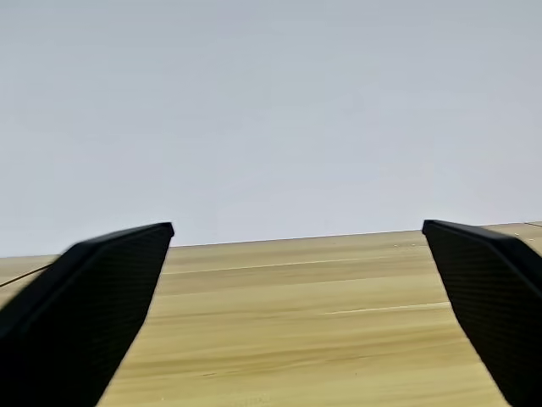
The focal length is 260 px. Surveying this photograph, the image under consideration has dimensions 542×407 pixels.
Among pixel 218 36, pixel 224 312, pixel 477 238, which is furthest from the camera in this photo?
pixel 218 36

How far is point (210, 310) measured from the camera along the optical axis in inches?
17.00

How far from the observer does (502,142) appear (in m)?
0.744

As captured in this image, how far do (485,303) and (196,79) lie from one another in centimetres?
69.5

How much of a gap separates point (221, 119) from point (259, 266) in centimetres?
38.2

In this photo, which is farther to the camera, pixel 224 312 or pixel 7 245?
pixel 7 245

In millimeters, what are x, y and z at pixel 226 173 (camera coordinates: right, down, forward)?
(-132, -123, 686)

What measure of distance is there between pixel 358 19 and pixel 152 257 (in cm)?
76.4

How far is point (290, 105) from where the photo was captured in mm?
661

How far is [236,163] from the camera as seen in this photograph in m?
0.682

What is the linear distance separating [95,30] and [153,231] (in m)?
0.748

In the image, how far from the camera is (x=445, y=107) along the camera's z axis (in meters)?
0.702

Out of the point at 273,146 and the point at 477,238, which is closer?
the point at 477,238

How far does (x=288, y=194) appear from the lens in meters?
0.715

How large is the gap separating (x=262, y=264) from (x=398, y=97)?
0.570 metres

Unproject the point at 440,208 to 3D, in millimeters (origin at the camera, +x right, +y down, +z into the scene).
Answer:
(502, -34, 782)

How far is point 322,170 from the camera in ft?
2.340

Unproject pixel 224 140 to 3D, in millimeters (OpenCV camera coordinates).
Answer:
(-132, -205, 665)

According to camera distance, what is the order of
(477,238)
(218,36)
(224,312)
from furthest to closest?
1. (218,36)
2. (224,312)
3. (477,238)

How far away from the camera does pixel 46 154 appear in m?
0.638

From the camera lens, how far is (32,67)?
23.00 inches

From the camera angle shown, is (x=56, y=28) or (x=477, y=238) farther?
(x=56, y=28)

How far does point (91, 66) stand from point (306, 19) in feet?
1.686
